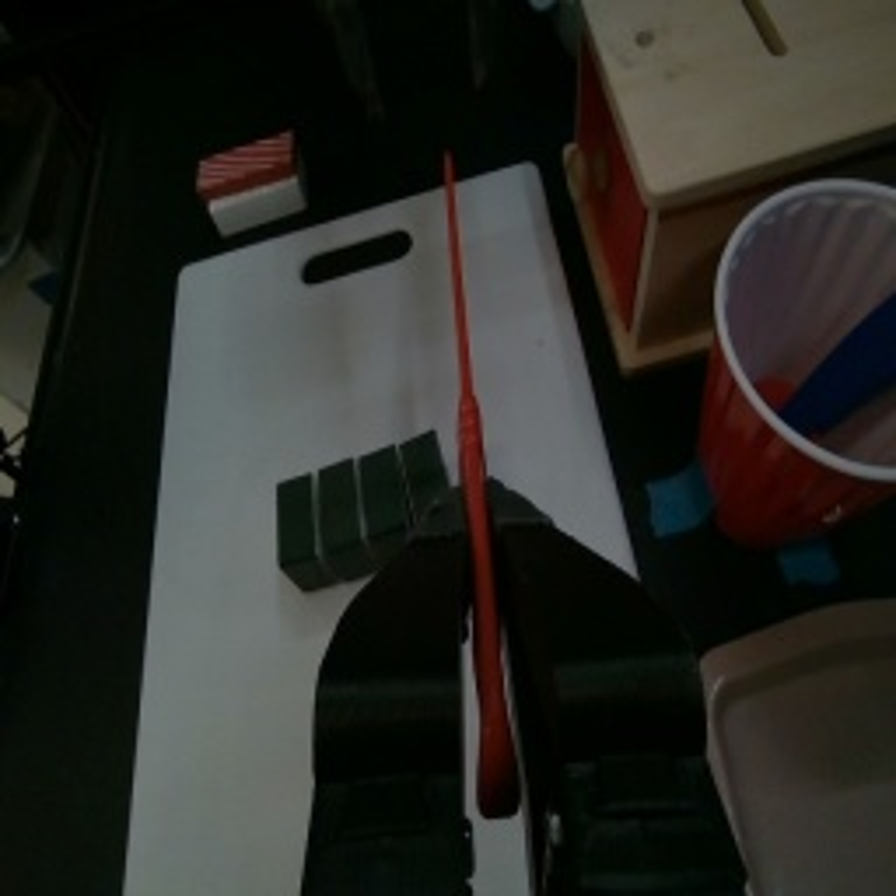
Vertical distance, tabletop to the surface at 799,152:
108 mm
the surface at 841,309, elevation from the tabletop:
67 mm
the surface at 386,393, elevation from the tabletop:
0 mm
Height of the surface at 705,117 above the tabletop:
108 mm
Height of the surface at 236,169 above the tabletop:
32 mm
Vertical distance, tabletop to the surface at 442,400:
0 mm
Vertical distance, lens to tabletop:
286 mm
